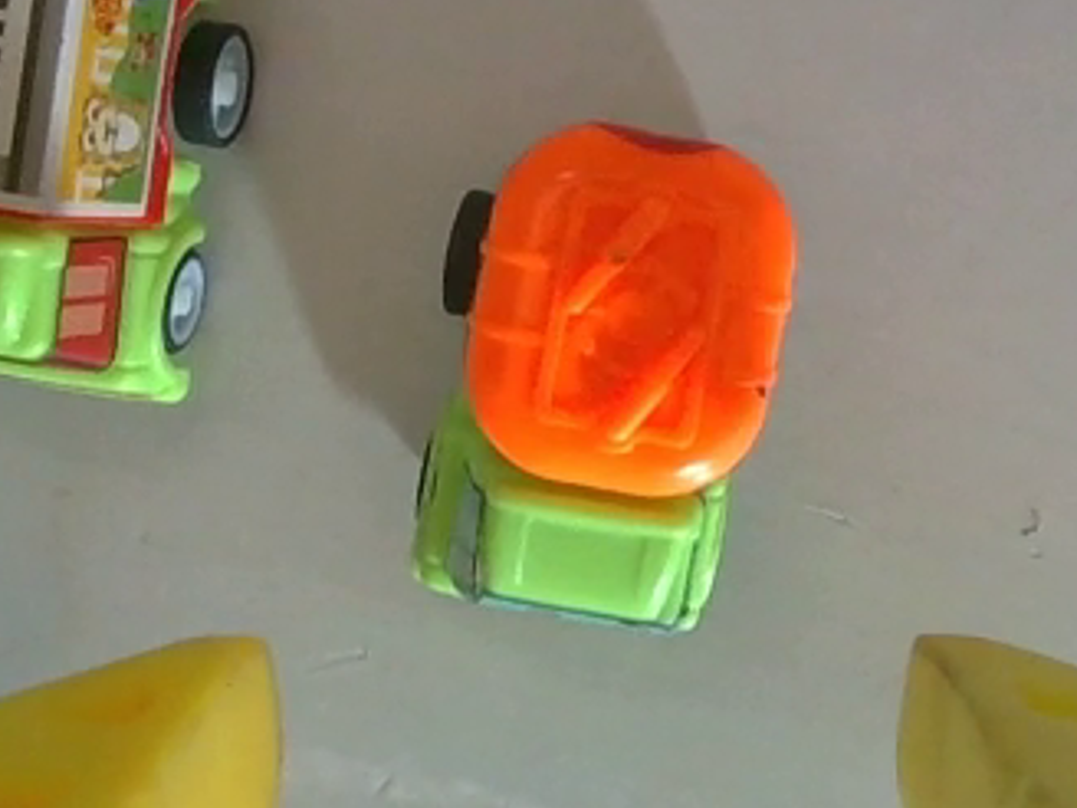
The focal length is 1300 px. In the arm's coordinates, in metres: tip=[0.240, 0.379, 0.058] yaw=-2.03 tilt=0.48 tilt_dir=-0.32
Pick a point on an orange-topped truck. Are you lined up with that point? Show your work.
Orange-topped truck: pixel (609, 343)
Spot straight below the gripper: (605, 641)
Gap right in the picture ≈ 0.001 m
Gap up in the picture ≈ 0.026 m
Picture right, in the arm's axes = (cos(yaw), sin(yaw)) = (cos(-2.03), sin(-2.03)) = (-0.443, -0.896)
Picture up, in the arm's axes = (-sin(yaw), cos(yaw)) = (0.896, -0.443)
Move = gap right × picture right + gap up × picture up = 0.001 × (-0.443, -0.896) + 0.026 × (0.896, -0.443) = (0.023, -0.012) m
Target = tip + move = (0.240, 0.379) + (0.023, -0.012) = (0.263, 0.367) m
Distance to move = √(0.023² + (-0.012)²) = 0.026 m
Lined up (within 0.02 m)? 0.026 ≥ 0.02, so no
